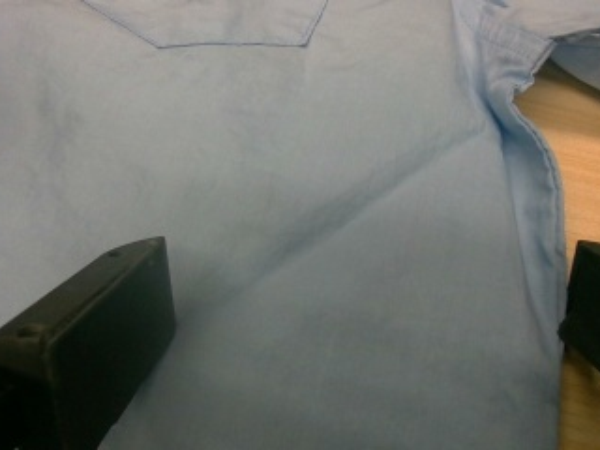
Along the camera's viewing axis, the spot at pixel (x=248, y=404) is 7.4 centimetres out.
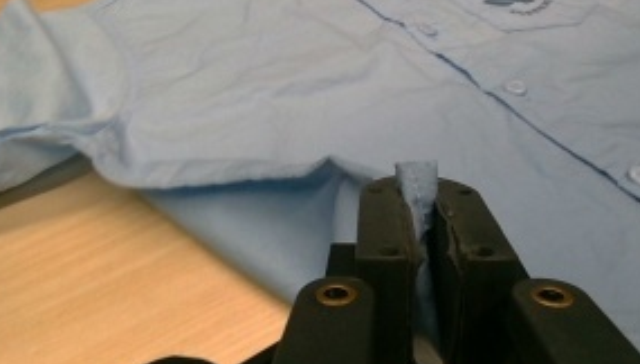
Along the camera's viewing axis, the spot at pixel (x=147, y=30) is 30.7 centimetres out.
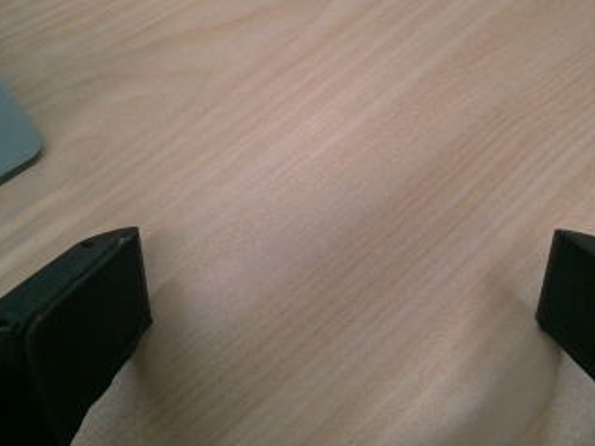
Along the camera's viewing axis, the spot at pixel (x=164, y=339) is 10.2 centimetres out.
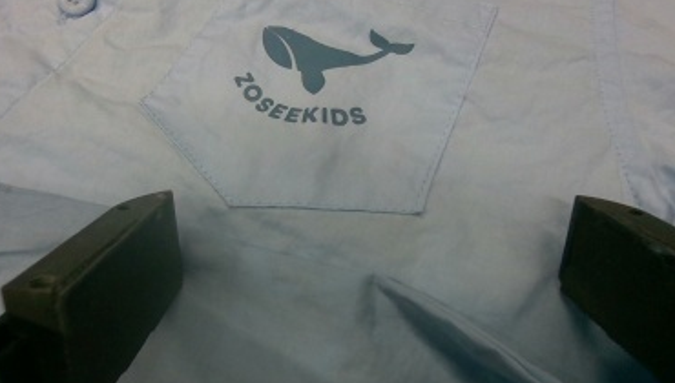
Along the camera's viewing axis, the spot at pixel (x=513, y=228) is 9.6 centimetres out.
